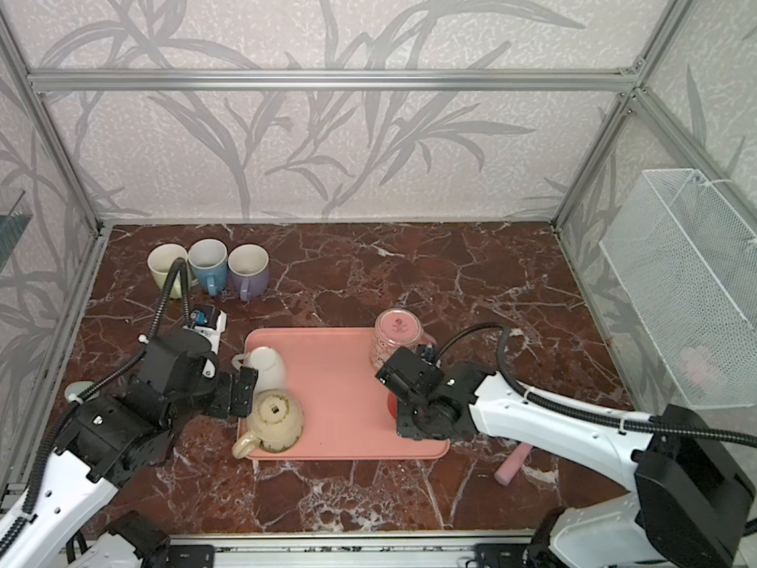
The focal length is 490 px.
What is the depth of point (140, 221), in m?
1.255
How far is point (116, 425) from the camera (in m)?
0.490
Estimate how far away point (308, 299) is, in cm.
109.5
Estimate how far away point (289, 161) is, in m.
1.151
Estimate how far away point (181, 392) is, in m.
0.548
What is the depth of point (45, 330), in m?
1.071
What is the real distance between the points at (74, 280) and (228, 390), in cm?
72.7
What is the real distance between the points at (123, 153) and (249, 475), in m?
0.750
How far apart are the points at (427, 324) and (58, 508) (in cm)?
78.5
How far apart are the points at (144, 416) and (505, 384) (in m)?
0.415
